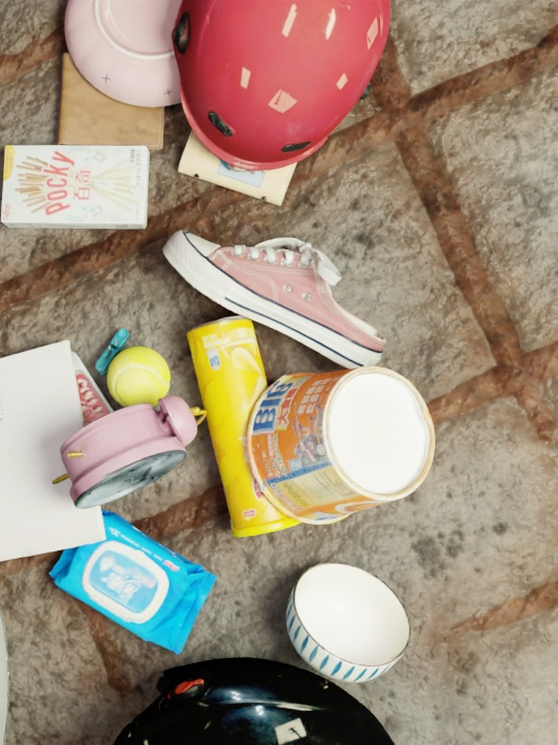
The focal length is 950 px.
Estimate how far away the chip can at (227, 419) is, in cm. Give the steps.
Edge pixels: (218, 319), (267, 533)
Actual span across the view: about 22.0 cm
Span in the image = sqrt((267 - 218)^2 + (533 - 319)^2) = 220 px
Depth = focal length * actual span / span in the image = 950 * 22.0 / 220 = 95.0 cm
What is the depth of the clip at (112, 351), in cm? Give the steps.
Edge pixels: (127, 329), (97, 372)
Actual span across the view: about 5.6 cm
Span in the image = sqrt((127 - 97)^2 + (372 - 329)^2) = 52 px
Depth = focal length * actual span / span in the image = 950 * 5.6 / 52 = 102.3 cm
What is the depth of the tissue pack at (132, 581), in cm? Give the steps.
Edge pixels: (62, 552), (191, 631)
Actual span across the view: about 15.5 cm
Span in the image = sqrt((191 - 62)^2 + (631 - 552)^2) = 151 px
Depth = focal length * actual span / span in the image = 950 * 15.5 / 151 = 97.5 cm
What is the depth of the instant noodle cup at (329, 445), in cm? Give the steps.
Edge pixels: (245, 445), (436, 445)
Actual span across the view: about 17.7 cm
Span in the image = 436 - 245 = 191 px
Depth = focal length * actual span / span in the image = 950 * 17.7 / 191 = 88.0 cm
